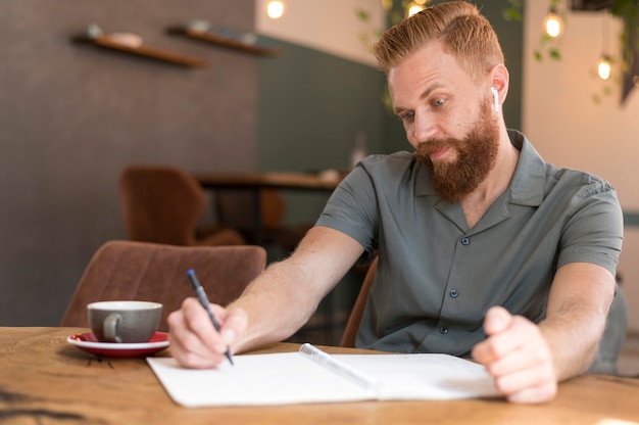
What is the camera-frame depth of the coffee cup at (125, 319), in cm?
125.1
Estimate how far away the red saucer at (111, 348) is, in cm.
122.5
